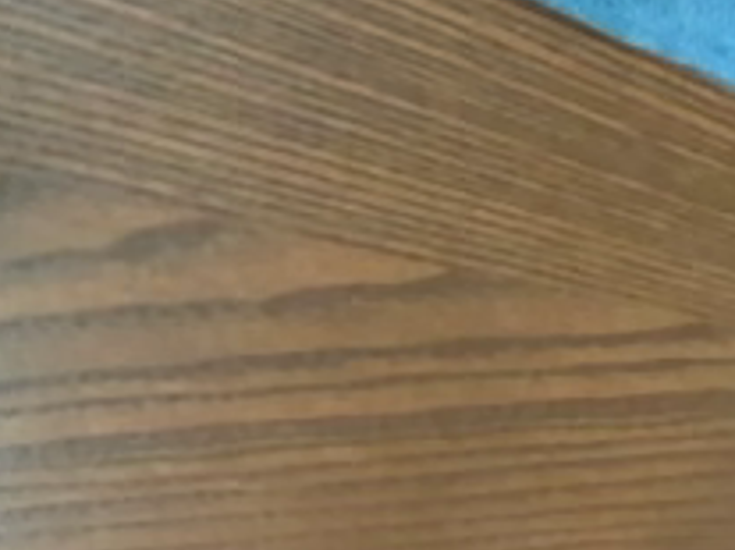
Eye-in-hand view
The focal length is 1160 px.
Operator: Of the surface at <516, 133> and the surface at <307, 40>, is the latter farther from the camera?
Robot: no
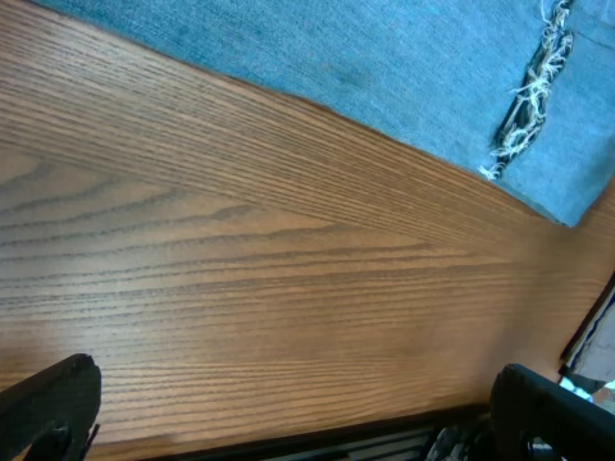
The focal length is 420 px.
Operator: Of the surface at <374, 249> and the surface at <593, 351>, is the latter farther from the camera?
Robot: yes
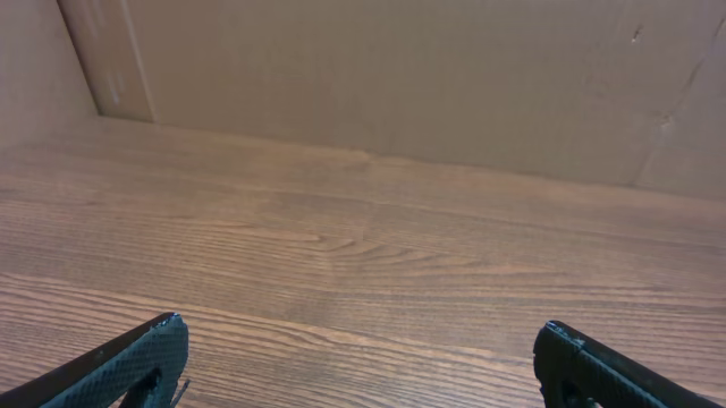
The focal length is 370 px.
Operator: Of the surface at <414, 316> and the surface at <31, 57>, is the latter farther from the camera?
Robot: yes
